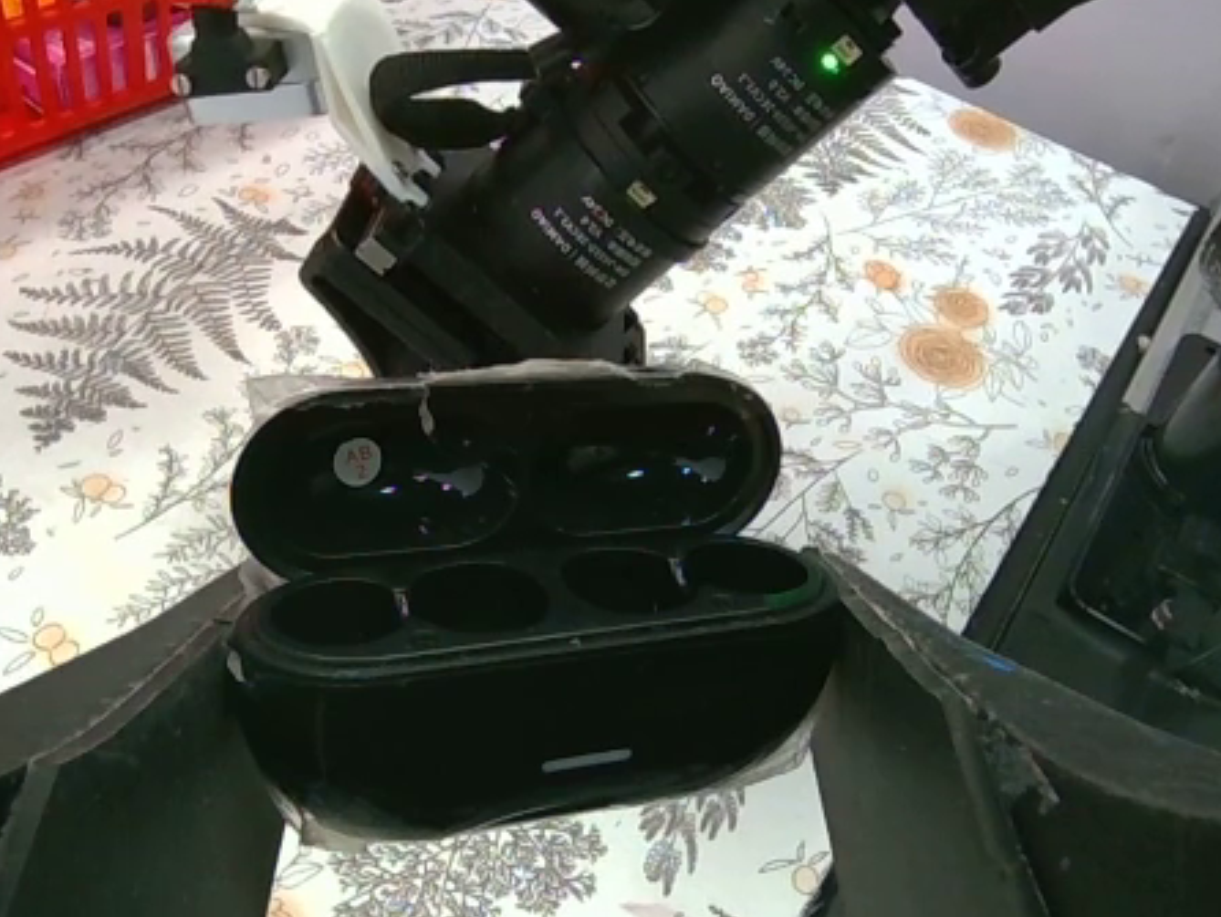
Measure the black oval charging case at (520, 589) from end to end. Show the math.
True size ≈ 6.2 cm
Edges: (234, 640), (773, 545)
Size in the image = √((773 − 234)² + (640 − 545)²) = 547 px
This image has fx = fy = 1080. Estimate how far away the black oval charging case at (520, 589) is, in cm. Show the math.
Distance = focal length × true size ÷ size in the image = 1080 × 6.2 ÷ 547 = 12.2 cm
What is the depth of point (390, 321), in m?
0.277
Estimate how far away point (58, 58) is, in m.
0.467
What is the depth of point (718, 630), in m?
0.110
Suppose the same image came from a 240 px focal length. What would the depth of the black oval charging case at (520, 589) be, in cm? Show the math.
Distance = focal length × true size ÷ size in the image = 240 × 6.2 ÷ 547 = 2.7 cm
